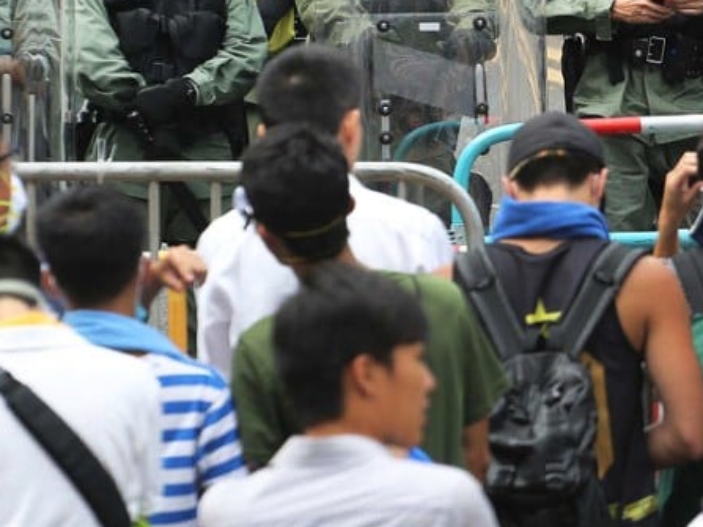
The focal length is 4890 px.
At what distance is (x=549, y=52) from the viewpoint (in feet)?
58.1

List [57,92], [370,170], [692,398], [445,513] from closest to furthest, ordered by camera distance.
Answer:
[445,513] → [692,398] → [370,170] → [57,92]

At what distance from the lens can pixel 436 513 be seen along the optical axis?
7690 mm

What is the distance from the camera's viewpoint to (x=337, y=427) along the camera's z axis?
7880 mm

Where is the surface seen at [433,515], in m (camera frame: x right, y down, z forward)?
(0.13, 0.40, 7.69)

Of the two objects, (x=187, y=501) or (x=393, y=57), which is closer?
(x=187, y=501)

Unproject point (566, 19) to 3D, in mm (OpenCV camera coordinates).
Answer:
(735, -831, 16652)

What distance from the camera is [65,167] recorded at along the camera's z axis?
38.6 ft

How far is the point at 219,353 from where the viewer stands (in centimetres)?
993

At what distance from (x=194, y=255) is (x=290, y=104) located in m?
0.69

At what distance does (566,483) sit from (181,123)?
796 cm

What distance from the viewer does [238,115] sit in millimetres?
17192

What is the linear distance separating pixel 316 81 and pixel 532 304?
904 millimetres

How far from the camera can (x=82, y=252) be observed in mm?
8820

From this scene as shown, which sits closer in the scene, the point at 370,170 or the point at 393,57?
the point at 370,170

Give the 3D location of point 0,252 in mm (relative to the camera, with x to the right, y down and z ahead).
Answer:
(-628, -20, 8774)

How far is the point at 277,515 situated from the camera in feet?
25.7

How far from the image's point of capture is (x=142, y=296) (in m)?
9.67

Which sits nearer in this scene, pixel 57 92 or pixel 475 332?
pixel 475 332

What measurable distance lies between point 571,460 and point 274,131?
2.81 feet

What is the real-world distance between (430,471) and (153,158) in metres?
9.11

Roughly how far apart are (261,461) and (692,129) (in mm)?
4450

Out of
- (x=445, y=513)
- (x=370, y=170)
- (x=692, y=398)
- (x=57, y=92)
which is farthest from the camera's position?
(x=57, y=92)
